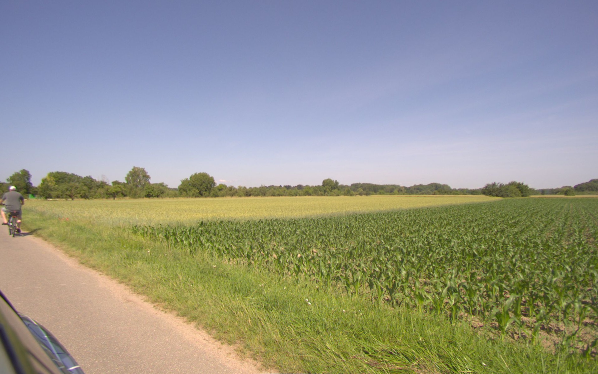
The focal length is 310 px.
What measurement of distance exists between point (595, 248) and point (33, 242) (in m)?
18.5

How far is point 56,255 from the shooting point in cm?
775

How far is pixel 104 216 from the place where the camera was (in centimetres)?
1790

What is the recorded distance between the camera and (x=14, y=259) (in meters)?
7.11

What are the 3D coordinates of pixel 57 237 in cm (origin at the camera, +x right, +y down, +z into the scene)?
(-754, 160, 989)

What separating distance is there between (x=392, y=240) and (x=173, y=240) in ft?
25.6

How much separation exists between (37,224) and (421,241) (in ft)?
56.8

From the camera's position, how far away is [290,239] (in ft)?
44.8

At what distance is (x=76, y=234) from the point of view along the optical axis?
998 cm

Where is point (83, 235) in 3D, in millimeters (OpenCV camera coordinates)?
(-6538, 1483, 9640)

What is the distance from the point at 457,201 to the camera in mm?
70622

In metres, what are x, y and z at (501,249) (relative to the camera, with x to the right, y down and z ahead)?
(6.60, 1.97, 9.90)

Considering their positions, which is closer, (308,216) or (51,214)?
(51,214)

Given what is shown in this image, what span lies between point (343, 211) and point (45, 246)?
24.6 metres

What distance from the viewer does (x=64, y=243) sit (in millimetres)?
8807

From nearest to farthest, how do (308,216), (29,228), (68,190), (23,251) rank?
1. (23,251)
2. (29,228)
3. (308,216)
4. (68,190)

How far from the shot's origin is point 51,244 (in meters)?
9.26

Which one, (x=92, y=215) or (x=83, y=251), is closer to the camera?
(x=83, y=251)

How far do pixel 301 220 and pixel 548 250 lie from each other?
13.3 m

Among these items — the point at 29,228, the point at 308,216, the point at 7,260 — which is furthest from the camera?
the point at 308,216

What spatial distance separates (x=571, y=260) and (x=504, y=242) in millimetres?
2422

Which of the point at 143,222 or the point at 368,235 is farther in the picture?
the point at 143,222

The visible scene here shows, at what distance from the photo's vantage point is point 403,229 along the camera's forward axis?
15722 millimetres
